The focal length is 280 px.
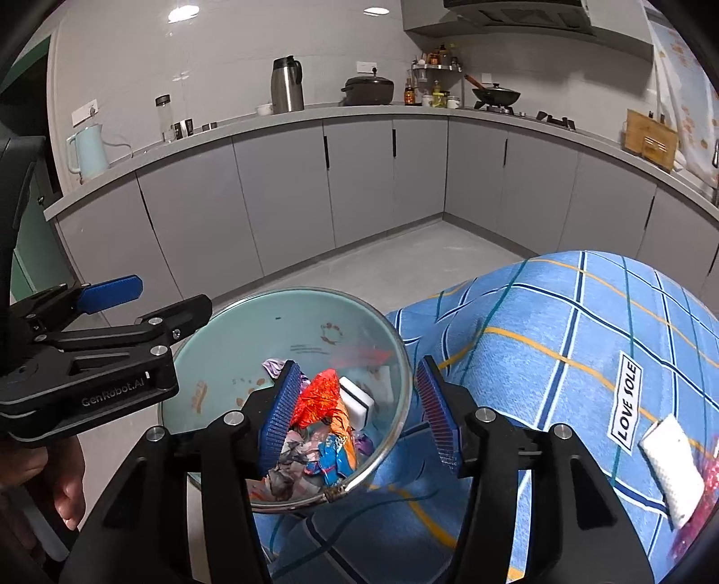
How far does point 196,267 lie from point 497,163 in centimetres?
158.2

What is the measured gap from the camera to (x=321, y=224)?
1294 mm

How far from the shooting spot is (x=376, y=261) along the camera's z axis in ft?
4.750

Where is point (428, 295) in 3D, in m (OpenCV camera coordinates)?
(0.321, 0.002, 1.212)

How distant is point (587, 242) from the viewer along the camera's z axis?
0.988 m

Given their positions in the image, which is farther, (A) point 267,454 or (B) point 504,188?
(B) point 504,188

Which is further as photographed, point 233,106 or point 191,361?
point 233,106

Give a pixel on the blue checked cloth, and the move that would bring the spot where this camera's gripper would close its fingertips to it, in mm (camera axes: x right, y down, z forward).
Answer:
(561, 341), offset (172, 3, 55)

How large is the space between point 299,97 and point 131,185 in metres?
0.740

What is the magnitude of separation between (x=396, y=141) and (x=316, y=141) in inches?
18.01

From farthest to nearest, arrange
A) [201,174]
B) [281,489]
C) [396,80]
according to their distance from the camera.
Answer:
[396,80]
[201,174]
[281,489]

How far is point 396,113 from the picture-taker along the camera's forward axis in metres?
1.164

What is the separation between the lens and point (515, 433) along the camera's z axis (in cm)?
6.4

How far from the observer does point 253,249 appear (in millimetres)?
1153

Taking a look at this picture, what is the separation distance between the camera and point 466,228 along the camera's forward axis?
1667mm

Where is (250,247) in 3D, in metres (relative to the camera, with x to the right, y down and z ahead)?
(-0.460, -0.205, 1.136)

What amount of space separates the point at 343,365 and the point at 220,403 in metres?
0.155

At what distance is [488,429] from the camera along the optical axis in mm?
67
